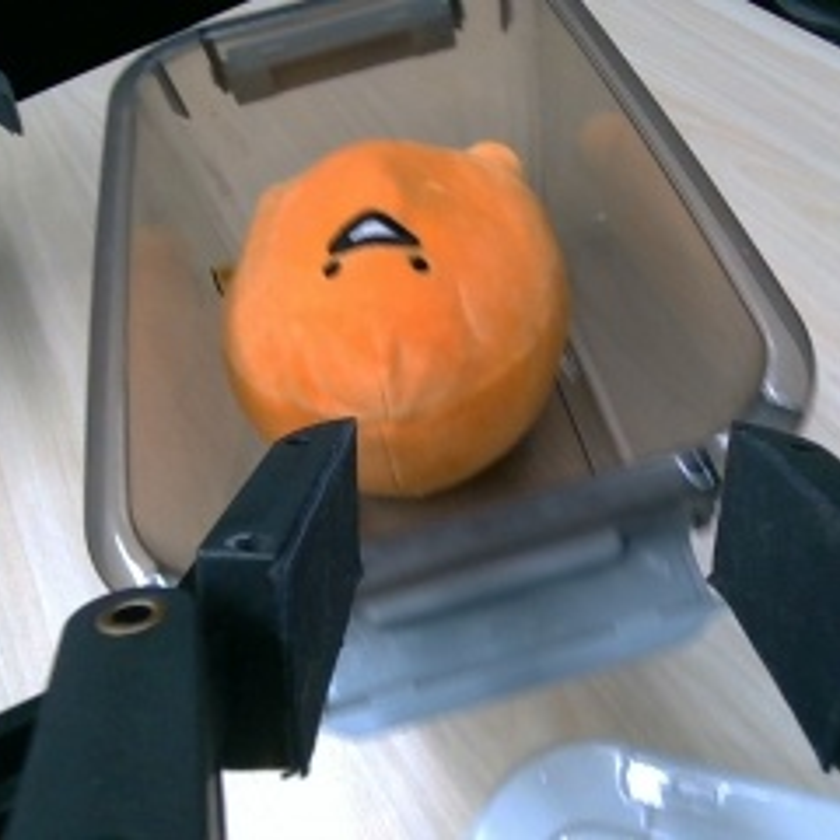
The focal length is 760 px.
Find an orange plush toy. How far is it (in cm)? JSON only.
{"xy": [397, 313], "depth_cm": 21.8}
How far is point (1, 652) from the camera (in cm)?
29.2
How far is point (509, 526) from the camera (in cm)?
15.2
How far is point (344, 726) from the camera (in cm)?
15.3
